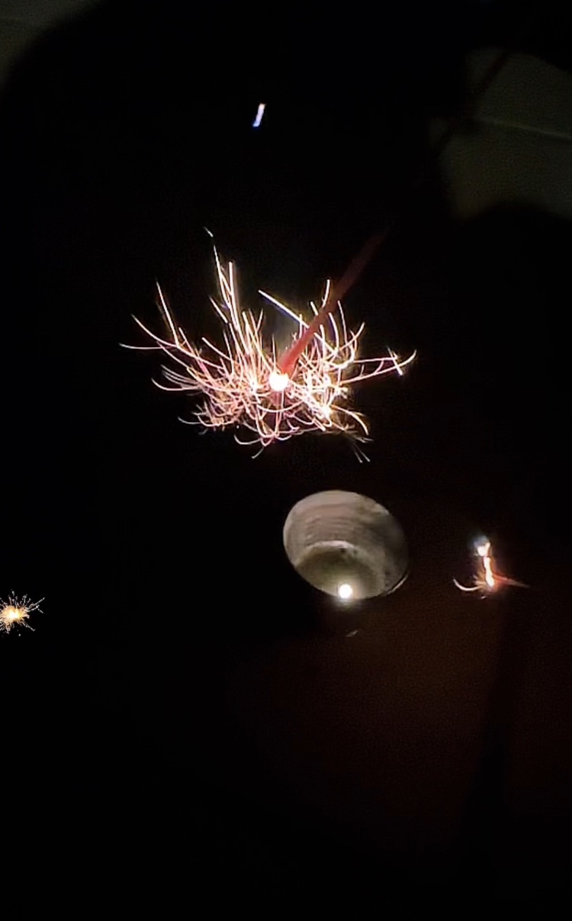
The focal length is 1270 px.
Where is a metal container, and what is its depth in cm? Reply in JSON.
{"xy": [345, 545], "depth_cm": 77.8}
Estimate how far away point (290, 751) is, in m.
0.73
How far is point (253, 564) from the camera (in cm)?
76.9
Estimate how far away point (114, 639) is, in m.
0.74
